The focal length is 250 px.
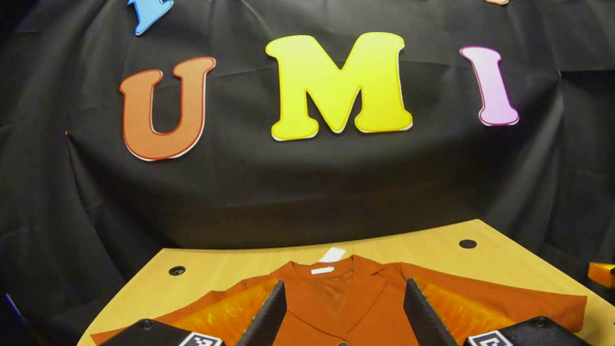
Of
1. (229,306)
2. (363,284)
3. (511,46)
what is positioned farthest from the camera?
(511,46)

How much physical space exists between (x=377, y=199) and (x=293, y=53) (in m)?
0.49

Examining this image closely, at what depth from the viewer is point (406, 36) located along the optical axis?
21.58 inches

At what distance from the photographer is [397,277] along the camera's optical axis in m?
0.45

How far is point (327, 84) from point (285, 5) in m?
0.31

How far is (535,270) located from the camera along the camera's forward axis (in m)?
0.33

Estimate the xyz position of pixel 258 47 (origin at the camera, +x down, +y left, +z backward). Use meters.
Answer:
(-0.369, 0.140, -0.568)

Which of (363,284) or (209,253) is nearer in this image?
(363,284)

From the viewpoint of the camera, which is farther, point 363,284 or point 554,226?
point 554,226

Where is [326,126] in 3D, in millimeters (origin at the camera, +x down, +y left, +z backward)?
(-129, -45, -601)

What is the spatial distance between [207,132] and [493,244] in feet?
2.70

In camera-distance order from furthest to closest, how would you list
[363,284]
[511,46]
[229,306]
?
[511,46]
[363,284]
[229,306]

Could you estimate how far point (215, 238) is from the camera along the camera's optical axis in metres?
0.67

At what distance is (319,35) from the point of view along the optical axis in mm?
560

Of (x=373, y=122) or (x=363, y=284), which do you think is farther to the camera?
(x=373, y=122)

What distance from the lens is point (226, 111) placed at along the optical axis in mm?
592

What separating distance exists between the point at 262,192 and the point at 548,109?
1.00 metres

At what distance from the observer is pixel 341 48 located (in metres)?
0.56

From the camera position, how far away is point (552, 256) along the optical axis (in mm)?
557

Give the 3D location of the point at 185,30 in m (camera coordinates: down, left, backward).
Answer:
(-0.472, 0.384, -0.557)

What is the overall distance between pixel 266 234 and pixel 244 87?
442mm

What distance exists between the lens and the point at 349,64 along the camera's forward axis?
56.8 centimetres

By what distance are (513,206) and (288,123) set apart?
2.593ft
